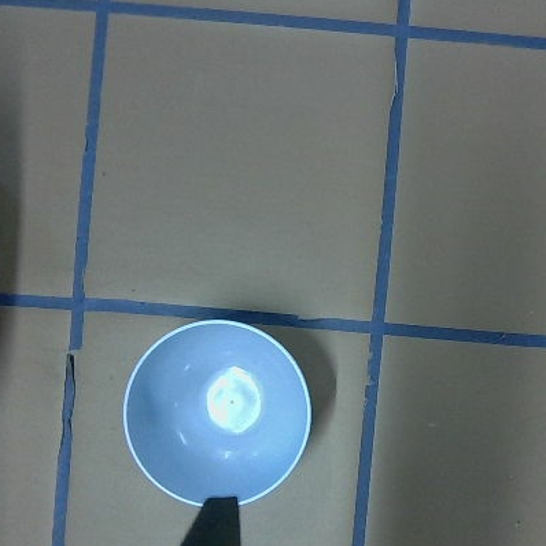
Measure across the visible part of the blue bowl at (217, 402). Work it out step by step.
Actual size ~ 13.6 cm
Opposite edges: (123, 417), (309, 407)
Size in the image = sqrt((309 - 123)**2 + (417 - 407)**2) = 186 px
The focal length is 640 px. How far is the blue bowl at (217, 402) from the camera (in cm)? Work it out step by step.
Depth = focal length * actual size / size in the image = 640 * 13.6 / 186 = 46.8 cm
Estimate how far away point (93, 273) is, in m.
0.516
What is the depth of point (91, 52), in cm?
51.2
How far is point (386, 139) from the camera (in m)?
0.511
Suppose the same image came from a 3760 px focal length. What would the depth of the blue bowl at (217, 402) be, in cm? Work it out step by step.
Depth = focal length * actual size / size in the image = 3760 * 13.6 / 186 = 274.9 cm
